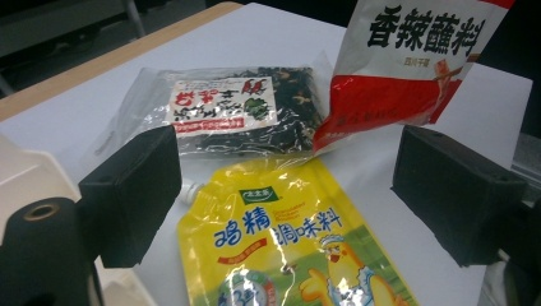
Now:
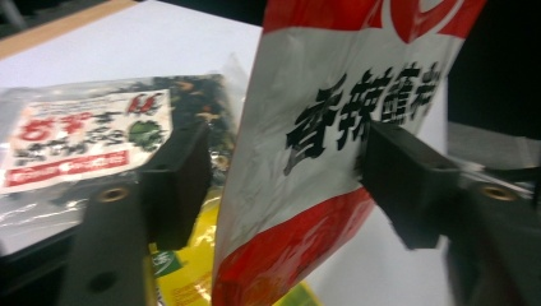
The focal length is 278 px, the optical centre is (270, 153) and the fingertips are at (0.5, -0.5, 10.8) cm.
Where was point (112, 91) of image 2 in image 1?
[230, 75]
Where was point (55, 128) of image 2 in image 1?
[195, 98]
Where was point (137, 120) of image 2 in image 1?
[249, 97]
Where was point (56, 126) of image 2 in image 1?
[196, 97]
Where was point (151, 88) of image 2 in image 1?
[257, 75]
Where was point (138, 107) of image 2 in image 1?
[249, 88]
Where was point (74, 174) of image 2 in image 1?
[209, 129]
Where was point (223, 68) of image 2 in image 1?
[314, 63]
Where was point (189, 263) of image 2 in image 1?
[283, 198]
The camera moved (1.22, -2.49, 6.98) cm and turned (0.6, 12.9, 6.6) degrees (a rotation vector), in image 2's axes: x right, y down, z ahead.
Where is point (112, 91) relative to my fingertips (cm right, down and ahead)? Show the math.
Same point in image 1: (230, 75)
Lens distortion: small
With the camera's turn undone = (230, 75) rotated by (-0.6, -12.9, -6.6) degrees = (154, 82)
Disparity in x = 154 - 112 = 42 px
Pixels from centre = 154 - 270 = -116 px
Depth = (focal length × move right - pixels from centre × move ahead) / disparity = (278 × 1.22 - (-116) × 6.98) / 42 = (339.16 - (-809.68)) / 42 = 1148.84 / 42 = 27.4 cm
Right of the camera ≈ -15.7 cm
Down from the camera ≈ -6.2 cm
From the fingertips = (right, down, depth) - fingertips = (-15.7, -6.2, 27.4) - (0.5, -0.5, 10.8) = (-16.2, -5.7, 16.6) cm
Between the fingers? no
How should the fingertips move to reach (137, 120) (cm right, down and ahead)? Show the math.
Same point in image 1: (249, 97)
Lens distortion: small
With the camera's turn undone = (249, 97) rotated by (-0.6, -12.9, -6.6) degrees = (178, 104)
Disparity in x = 178 - 137 = 41 px
Pixels from centre = 178 - 270 = -92 px
Depth = (focal length × move right - pixels from centre × move ahead) / disparity = (278 × 1.22 - (-92) × 6.98) / 41 = (339.16 - (-642.16)) / 41 = 981.32 / 41 = 23.9 cm
Right of the camera = (x - centre x) × depth / focal length = (137 - 270) × 23.9 / 278 = -11.4 cm
Down from the camera = (y - centre y) × depth / focal length = (120 - 153) × 23.9 / 278 = -2.8 cm
From the fingertips = (right, down, depth) - fingertips = (-11.4, -2.8, 23.9) - (0.5, -0.5, 10.8) = (-11.9, -2.3, 13.1) cm
Between the fingers? no
